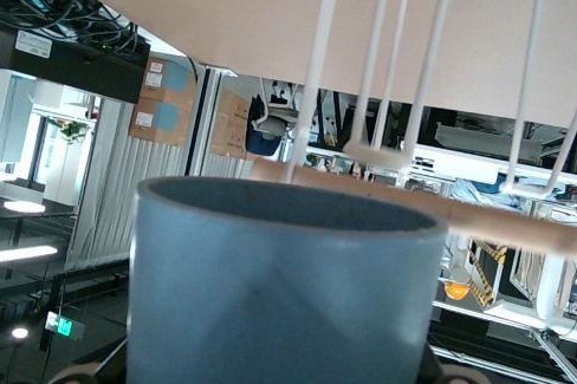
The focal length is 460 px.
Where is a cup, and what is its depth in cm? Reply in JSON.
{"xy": [280, 323], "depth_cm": 9.2}
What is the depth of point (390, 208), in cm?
14.2
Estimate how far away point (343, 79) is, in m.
0.785
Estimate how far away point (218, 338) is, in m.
0.094
